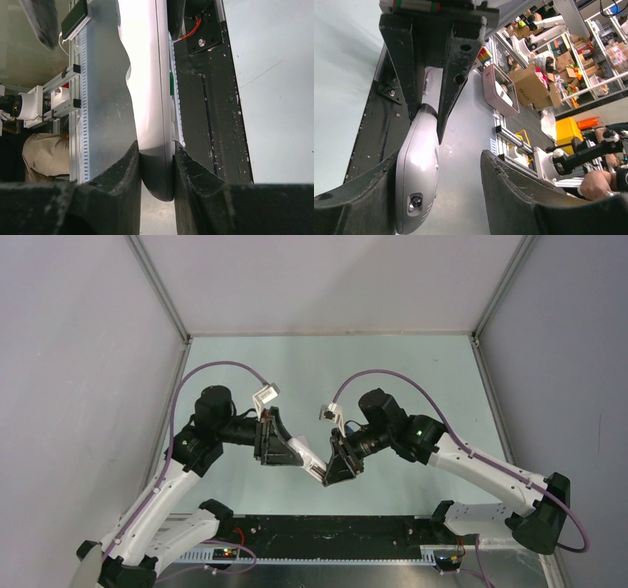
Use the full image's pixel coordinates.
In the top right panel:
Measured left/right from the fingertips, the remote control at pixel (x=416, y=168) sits 1.2 centimetres left.
